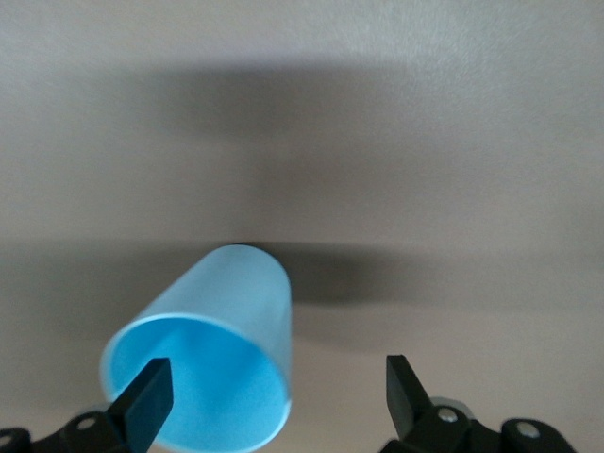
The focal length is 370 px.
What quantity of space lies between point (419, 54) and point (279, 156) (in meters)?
0.08

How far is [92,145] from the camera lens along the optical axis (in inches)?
7.61

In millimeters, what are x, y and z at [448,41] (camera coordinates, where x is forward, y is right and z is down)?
(158, 63, -81)

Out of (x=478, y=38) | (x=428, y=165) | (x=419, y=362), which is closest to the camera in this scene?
(x=478, y=38)

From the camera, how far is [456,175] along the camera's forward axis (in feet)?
0.59

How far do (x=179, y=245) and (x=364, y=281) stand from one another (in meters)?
0.11

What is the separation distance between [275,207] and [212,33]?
0.09 meters

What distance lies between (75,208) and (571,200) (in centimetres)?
26.7

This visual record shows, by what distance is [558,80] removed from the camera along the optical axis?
160 millimetres

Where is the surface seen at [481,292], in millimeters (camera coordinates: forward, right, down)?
(206, 100, 36)

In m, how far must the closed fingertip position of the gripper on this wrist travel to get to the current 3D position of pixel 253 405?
0.03

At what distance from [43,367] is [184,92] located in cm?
23.0

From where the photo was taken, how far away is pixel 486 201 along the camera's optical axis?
0.18 metres

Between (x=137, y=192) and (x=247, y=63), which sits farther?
(x=137, y=192)

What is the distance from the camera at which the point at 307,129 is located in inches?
7.09

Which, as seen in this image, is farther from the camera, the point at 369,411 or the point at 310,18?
the point at 369,411

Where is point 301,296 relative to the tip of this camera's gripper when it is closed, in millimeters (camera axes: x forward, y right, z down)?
(56, 9, -18)

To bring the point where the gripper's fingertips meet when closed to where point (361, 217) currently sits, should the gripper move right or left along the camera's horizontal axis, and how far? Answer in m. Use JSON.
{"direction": "right", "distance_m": 0.041}

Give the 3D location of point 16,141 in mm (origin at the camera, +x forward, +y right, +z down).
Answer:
(196, -156, -47)

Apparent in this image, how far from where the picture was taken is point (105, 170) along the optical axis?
19.8cm

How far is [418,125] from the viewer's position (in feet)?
0.57

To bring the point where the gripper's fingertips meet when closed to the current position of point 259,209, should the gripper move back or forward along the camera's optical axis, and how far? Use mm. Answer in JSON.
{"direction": "forward", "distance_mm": 36}

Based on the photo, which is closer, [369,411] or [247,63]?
[247,63]

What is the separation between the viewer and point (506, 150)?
174 mm

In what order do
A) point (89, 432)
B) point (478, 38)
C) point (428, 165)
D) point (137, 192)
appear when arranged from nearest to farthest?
1. point (89, 432)
2. point (478, 38)
3. point (428, 165)
4. point (137, 192)

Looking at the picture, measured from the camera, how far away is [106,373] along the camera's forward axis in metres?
0.15

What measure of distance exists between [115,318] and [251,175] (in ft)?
0.46
